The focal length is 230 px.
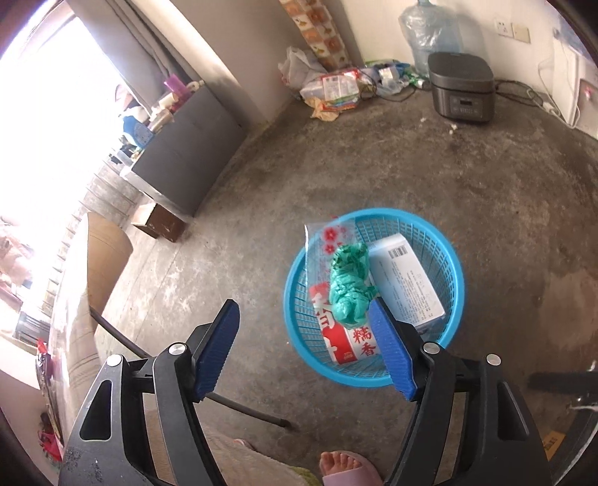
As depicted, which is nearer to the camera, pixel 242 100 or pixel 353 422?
pixel 353 422

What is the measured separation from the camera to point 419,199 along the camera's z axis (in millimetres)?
541

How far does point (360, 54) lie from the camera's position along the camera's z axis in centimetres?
95.4

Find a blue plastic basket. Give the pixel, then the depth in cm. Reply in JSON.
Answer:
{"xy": [295, 269], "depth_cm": 35.2}

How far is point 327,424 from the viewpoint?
0.393 metres

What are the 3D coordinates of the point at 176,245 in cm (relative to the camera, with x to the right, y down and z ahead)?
(-62.5, -0.3, 98.1)

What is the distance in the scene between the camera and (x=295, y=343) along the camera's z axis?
0.976 ft

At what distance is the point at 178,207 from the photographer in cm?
93.5

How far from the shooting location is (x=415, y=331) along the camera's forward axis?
84 millimetres

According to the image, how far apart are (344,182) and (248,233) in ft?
1.188

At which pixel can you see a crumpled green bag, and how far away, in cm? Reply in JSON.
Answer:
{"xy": [350, 288], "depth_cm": 26.4}

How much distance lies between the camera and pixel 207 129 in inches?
37.25

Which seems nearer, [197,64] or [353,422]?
[353,422]

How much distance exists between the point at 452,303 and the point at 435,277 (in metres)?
0.065

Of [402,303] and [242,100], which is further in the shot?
[242,100]

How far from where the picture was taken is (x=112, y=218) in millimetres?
1644

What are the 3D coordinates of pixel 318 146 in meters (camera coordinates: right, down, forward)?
(0.046, -0.379, 0.820)

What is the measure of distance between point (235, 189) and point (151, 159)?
0.414 m

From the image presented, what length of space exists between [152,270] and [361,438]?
3.857ft

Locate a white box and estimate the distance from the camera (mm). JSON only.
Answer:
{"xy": [407, 284], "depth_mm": 267}

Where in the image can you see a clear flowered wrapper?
(325, 243)
